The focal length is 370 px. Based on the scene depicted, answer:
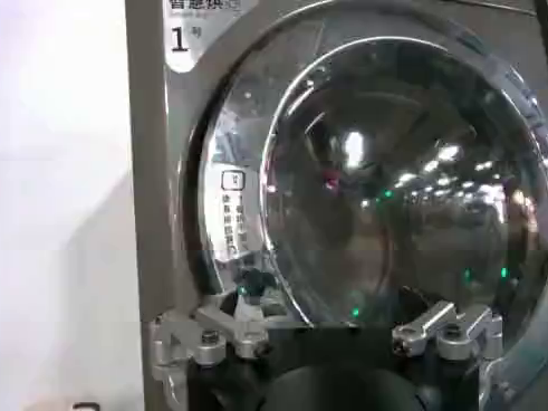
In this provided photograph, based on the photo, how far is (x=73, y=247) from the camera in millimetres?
1135

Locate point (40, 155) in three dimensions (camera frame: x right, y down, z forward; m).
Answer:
(-0.685, -0.146, 1.146)

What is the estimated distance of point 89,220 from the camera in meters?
1.154

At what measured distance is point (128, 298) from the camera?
1147 mm

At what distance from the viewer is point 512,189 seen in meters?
0.515

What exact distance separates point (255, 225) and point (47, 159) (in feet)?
3.165

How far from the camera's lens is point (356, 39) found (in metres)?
0.497

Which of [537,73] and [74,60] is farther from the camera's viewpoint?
[74,60]

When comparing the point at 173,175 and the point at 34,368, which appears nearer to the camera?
the point at 173,175

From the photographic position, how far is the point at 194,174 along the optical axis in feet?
1.463

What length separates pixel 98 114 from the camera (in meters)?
1.190

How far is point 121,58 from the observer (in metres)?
1.214

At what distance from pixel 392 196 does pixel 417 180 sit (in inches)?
1.81

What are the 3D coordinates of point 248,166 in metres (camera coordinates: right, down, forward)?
(-0.030, -0.047, 0.457)

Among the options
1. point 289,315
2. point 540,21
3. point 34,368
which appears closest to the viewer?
point 289,315

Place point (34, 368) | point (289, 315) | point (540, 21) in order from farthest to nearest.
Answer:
point (34, 368)
point (540, 21)
point (289, 315)

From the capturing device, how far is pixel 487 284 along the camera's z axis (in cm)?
50.7

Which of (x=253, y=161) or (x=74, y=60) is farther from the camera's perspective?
(x=74, y=60)

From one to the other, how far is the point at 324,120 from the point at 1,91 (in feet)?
3.558

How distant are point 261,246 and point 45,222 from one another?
0.938m

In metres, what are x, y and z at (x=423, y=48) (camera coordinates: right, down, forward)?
(0.211, -0.221, 0.502)

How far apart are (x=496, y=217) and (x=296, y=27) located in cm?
39.3

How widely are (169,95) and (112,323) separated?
90.1 centimetres
